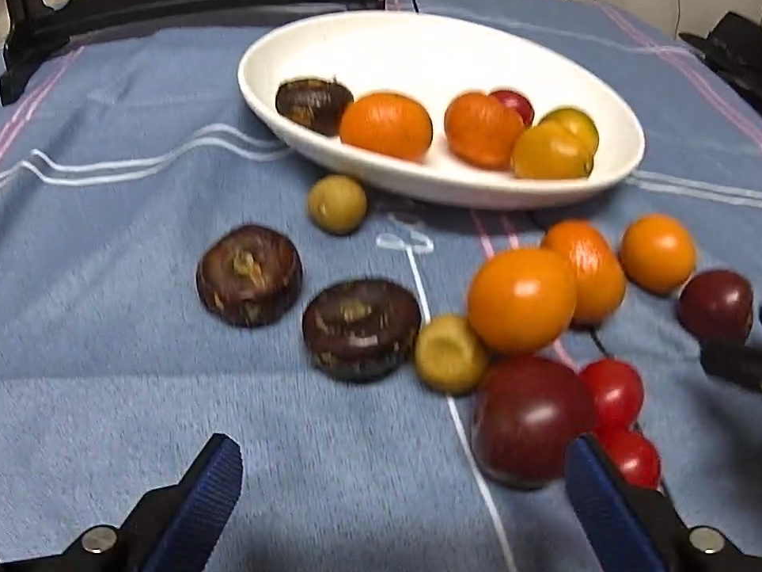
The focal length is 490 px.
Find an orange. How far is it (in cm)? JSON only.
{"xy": [521, 303], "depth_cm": 14.0}
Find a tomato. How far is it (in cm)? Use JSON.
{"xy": [613, 381], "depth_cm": 15.7}
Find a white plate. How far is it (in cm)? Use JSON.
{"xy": [429, 59], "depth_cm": 34.4}
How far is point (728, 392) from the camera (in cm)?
18.5
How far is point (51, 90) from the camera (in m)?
0.291
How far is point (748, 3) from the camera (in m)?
0.953
